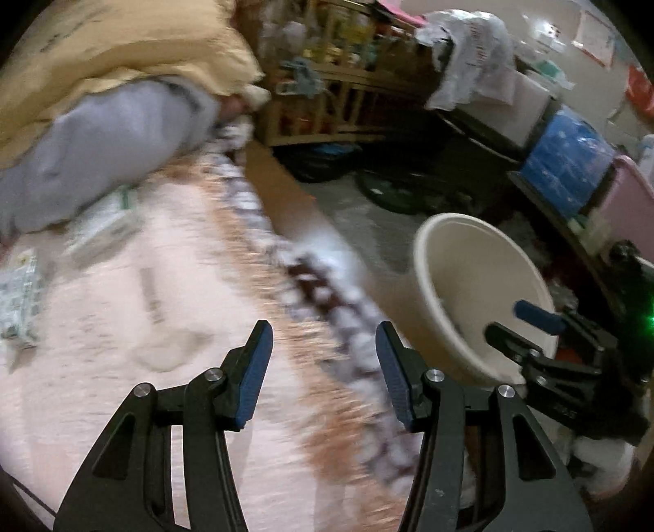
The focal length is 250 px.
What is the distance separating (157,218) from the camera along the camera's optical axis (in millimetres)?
223

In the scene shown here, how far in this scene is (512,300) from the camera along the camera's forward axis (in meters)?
0.346

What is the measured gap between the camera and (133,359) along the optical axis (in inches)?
5.83

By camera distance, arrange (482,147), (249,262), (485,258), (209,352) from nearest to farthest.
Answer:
(209,352)
(249,262)
(485,258)
(482,147)

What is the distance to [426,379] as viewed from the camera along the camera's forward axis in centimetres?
7.6

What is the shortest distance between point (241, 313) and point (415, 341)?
0.146m

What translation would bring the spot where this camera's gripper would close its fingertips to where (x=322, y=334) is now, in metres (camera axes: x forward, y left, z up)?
(0.049, 0.000, -0.014)

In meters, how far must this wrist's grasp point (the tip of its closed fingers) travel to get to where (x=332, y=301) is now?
0.067

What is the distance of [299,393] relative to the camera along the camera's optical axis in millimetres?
150

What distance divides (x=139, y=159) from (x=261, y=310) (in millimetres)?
228

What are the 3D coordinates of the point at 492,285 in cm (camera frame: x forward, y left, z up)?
(38.2, -30.7, -3.2)

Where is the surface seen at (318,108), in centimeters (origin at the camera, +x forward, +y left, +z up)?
(83.0, 1.8, 60.8)

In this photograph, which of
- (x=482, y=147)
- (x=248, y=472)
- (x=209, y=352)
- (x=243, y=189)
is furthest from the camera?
(x=482, y=147)

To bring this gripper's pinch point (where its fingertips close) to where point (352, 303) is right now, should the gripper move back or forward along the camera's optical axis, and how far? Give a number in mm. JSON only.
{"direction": "forward", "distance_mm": 67}

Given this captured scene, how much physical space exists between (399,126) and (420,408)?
1305 mm

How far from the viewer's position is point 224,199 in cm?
24.2

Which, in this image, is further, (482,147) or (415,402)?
(482,147)

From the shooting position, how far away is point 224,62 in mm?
222

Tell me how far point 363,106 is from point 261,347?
1.093m

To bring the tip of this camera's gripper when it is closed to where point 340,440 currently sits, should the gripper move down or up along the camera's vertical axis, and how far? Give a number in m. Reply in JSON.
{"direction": "down", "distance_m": 0.074}

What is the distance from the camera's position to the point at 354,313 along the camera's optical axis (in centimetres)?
19.1

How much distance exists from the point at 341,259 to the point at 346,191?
93.0 cm

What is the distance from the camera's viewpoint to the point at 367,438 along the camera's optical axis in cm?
13.7

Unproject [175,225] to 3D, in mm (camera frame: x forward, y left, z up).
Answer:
(221, 149, 42)

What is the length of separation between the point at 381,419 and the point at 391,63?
116.1 cm

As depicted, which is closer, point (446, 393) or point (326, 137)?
point (446, 393)

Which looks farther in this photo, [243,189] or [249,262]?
[243,189]
